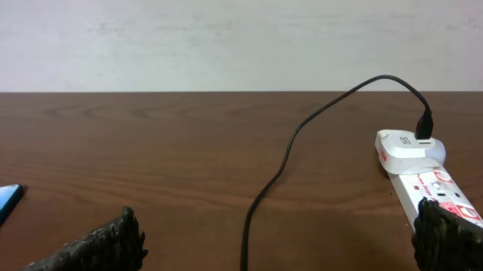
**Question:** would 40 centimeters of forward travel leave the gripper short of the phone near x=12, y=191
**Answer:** Nope

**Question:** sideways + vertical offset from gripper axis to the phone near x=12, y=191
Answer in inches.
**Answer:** 13.1 left; 5.6 down

